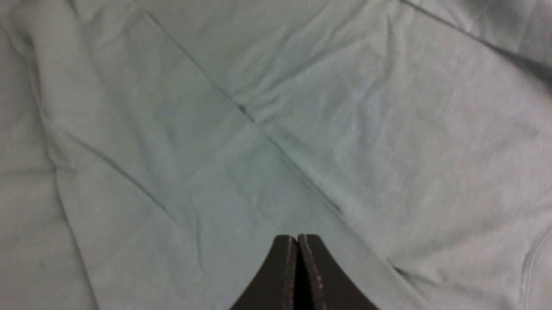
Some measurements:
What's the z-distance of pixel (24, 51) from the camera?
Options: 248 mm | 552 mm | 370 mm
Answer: 370 mm
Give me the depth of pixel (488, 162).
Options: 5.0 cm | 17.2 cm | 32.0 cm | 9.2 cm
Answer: 32.0 cm
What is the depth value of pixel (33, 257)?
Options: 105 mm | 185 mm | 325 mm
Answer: 325 mm
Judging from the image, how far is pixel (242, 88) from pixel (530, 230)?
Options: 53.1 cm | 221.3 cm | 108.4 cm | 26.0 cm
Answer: 26.0 cm
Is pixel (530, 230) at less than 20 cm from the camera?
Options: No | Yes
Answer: No
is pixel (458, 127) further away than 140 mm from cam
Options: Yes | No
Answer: Yes
